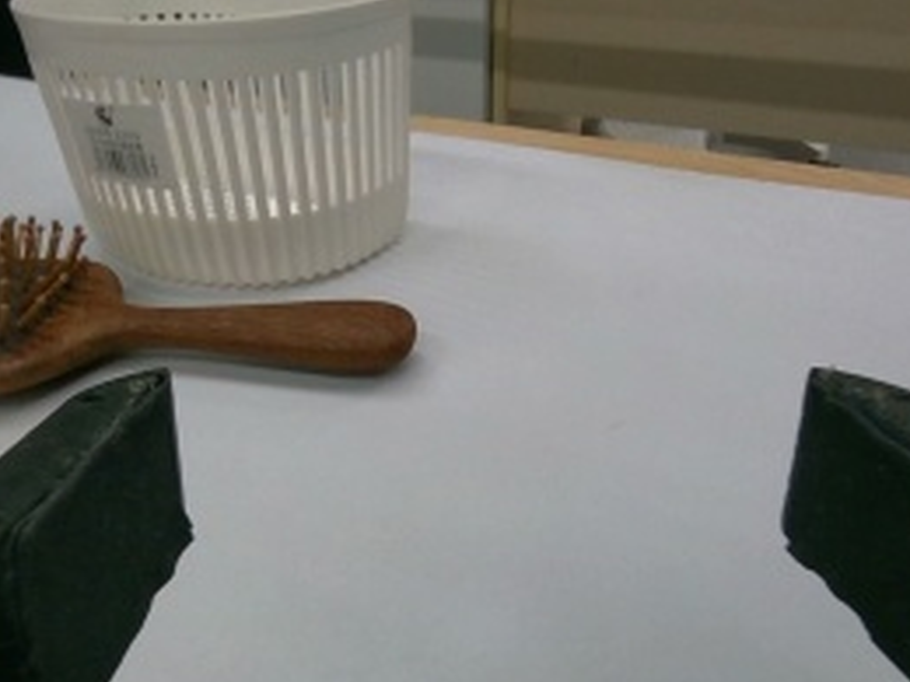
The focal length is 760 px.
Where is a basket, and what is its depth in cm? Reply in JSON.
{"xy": [222, 75], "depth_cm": 24.9}
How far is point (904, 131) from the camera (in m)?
1.223
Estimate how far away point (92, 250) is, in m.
0.338
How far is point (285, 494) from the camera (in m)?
0.206
